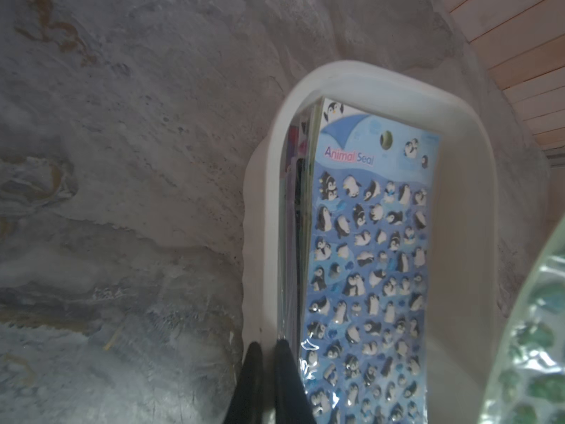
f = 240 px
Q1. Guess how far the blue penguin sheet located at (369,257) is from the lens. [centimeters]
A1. Around 13.2 cm.

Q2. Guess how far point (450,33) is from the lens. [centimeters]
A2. Around 29.1 cm.

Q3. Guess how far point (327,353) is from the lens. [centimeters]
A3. Around 12.1 cm.

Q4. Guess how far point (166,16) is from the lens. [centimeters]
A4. Around 12.3 cm.

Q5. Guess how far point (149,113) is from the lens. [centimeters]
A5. Around 11.9 cm.

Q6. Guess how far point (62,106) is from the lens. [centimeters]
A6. Around 10.0 cm.

